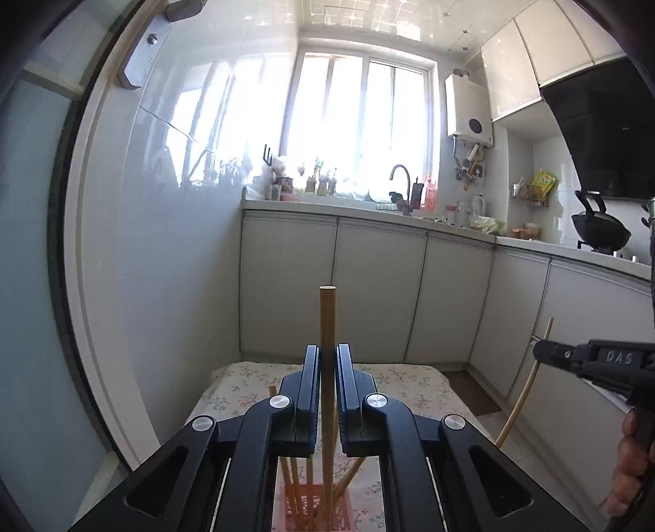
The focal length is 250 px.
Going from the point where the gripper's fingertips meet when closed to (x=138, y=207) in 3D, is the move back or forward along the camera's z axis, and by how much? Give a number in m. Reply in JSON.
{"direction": "forward", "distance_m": 0.214}

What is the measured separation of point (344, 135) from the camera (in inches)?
61.09

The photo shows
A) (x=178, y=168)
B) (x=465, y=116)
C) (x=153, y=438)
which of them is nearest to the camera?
(x=153, y=438)

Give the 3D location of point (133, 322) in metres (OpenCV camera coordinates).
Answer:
(-0.365, 0.065, 0.365)

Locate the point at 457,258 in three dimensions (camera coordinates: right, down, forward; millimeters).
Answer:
(602, -135, 1074)

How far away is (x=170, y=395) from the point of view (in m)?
0.493

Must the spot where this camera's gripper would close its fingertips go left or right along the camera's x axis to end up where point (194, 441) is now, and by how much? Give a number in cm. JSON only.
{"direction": "left", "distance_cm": 3.9}

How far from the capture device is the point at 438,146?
1455mm

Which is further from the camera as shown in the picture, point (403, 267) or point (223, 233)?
point (403, 267)

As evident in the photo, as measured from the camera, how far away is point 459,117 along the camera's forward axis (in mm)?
1254

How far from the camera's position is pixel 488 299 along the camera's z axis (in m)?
1.109

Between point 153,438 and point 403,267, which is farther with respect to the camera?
point 403,267

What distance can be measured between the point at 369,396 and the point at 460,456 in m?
0.039

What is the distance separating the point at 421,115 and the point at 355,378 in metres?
2.090

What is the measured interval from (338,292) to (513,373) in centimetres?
87.9

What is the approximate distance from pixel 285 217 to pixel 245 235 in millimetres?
189

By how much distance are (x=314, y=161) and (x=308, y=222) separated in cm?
80.7

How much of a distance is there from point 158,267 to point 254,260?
0.603m

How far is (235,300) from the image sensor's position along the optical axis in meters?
1.034

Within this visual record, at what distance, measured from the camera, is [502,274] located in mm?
1005

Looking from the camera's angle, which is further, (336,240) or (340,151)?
(340,151)

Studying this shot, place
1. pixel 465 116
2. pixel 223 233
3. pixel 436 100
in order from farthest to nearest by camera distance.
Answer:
pixel 436 100, pixel 465 116, pixel 223 233

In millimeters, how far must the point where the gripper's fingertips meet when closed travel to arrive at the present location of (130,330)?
432

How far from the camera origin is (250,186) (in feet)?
3.412

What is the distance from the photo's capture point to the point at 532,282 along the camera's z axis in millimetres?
793

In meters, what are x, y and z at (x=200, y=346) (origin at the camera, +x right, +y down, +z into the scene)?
(-0.395, 0.181, 0.690)

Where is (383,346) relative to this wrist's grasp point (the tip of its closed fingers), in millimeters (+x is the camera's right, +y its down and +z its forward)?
(257, 246, 1028)
